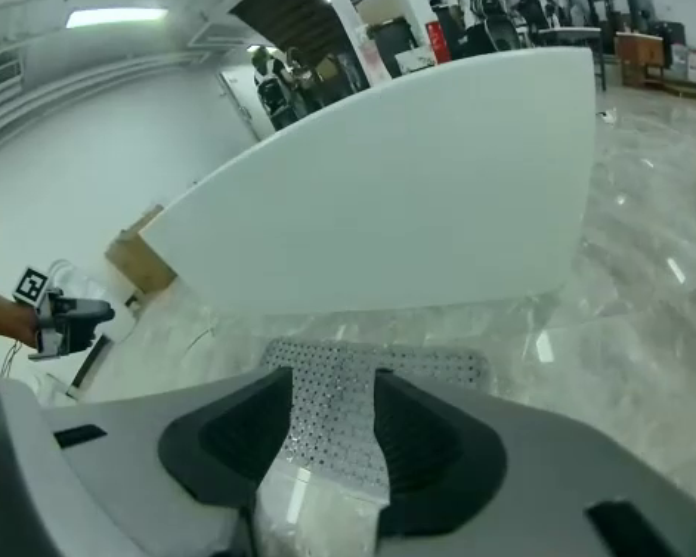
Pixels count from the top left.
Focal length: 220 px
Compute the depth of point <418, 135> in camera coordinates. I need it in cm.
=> ~30.9 cm
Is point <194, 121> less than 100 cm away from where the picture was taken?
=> no
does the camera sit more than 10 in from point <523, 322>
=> yes
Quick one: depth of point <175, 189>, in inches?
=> ~96.9 in
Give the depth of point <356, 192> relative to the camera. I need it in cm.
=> ~41.6 cm
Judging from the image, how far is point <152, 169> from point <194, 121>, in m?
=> ~1.226 m
